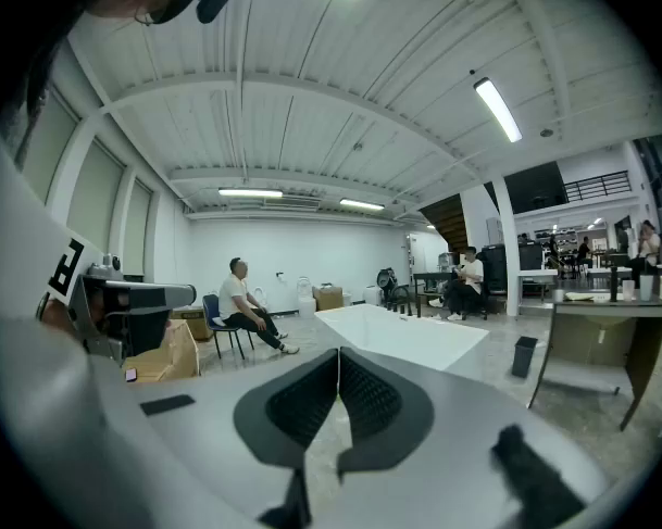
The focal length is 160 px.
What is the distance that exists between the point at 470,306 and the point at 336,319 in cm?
264.2

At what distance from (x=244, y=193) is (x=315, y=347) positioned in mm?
3055

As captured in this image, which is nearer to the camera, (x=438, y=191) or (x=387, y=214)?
(x=438, y=191)

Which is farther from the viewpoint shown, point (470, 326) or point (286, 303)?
point (286, 303)

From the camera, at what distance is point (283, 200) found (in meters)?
3.65

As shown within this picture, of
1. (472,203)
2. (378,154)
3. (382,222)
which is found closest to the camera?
(378,154)

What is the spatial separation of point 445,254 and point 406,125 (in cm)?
404.5

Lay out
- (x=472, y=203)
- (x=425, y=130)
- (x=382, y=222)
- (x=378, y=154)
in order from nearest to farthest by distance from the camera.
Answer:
(x=425, y=130) → (x=378, y=154) → (x=472, y=203) → (x=382, y=222)

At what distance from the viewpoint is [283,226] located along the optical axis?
4.39 meters

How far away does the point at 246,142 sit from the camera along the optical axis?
1943 millimetres

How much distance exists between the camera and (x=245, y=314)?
191.4 centimetres

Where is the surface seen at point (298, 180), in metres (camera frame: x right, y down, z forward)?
(-0.623, -1.579, 2.905)

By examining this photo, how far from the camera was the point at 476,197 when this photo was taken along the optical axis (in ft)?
10.99

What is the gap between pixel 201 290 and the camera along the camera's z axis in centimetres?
357.0

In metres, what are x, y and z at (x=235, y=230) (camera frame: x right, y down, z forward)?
(-2.506, -0.888, 3.965)

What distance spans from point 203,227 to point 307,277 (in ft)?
10.04

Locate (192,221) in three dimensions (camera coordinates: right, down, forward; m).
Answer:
(-3.624, -1.153, 3.569)

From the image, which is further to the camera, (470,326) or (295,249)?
(295,249)

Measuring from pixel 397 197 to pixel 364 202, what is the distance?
865mm

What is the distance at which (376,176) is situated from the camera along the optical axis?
315.9 cm

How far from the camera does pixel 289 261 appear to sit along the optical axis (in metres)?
4.38

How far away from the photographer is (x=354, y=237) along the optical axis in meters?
5.16

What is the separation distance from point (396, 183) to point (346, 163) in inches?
55.88
